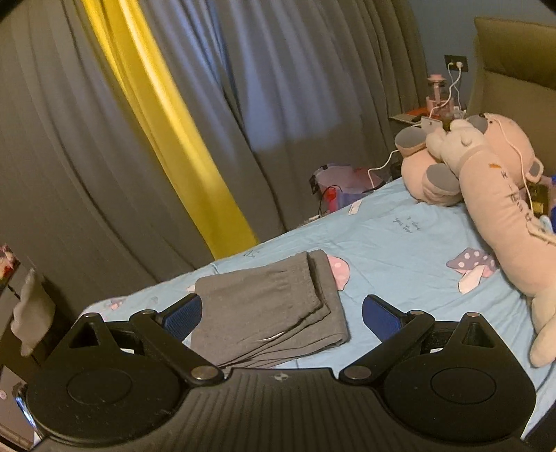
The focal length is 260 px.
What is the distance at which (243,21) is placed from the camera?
3.114 ft

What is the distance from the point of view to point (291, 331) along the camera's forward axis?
1.637ft

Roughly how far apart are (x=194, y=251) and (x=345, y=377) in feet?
5.225

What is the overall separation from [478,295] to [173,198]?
1427 mm

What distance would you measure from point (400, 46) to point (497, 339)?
1.605m

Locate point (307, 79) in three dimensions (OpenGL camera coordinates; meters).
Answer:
(0.125, 0.834, -1.188)

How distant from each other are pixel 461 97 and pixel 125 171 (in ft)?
6.080

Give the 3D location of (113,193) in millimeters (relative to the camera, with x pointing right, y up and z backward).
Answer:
(-938, 250, -1205)

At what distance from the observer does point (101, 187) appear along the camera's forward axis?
3.814ft

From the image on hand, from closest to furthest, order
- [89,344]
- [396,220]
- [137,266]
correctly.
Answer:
[89,344]
[396,220]
[137,266]

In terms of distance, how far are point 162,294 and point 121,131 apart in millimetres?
885

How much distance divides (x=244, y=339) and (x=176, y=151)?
109.6 cm

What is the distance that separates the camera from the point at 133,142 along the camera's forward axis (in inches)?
44.22

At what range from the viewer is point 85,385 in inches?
1.63

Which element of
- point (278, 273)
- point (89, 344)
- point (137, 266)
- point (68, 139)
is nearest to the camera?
point (89, 344)

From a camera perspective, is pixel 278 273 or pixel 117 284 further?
pixel 117 284

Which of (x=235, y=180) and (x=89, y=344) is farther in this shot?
(x=235, y=180)

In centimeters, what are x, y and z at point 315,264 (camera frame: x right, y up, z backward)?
(7.8, -6.5, -65.0)

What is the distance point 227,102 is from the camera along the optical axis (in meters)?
1.156

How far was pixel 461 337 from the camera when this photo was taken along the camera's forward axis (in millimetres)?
65

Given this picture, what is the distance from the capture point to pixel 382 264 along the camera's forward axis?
60.6 cm

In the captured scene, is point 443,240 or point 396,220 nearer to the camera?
point 443,240

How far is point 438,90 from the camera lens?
103.1 centimetres
